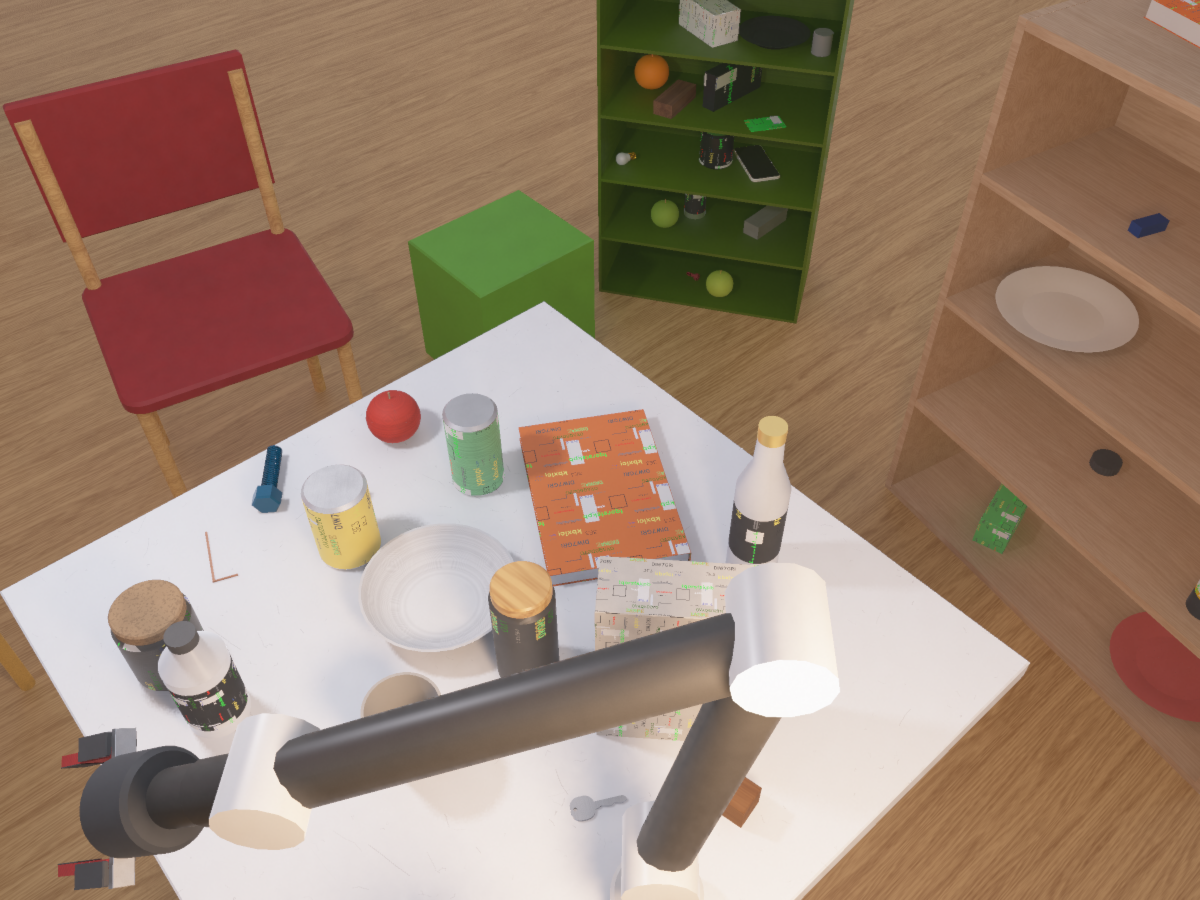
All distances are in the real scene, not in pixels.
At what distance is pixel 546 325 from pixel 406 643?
58.0cm

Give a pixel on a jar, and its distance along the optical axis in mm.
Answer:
(523,617), 1024 mm

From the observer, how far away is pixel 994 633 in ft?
6.805

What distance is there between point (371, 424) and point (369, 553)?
19.2 centimetres

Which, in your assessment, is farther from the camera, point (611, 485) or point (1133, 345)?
point (1133, 345)

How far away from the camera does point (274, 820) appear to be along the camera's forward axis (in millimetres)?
700

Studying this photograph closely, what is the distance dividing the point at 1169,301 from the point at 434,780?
1233mm

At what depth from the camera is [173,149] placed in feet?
6.623

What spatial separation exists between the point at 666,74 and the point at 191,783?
2.138 m

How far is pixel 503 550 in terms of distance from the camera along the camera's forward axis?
1209 millimetres

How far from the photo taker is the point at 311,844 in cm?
101.1

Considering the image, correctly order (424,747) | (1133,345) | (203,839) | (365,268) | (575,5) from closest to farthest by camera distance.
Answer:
1. (424,747)
2. (203,839)
3. (1133,345)
4. (365,268)
5. (575,5)

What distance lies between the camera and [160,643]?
107.0 cm

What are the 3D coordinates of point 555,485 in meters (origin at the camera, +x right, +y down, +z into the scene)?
(-0.055, 0.044, 1.300)

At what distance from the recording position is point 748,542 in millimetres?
1168

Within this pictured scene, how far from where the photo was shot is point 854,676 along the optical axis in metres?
1.136

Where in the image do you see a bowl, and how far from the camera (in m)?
[432,587], 1.216 m

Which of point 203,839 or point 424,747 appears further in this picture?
point 203,839

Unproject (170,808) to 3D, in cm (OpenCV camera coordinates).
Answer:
(-31.2, 26.0, 76.3)
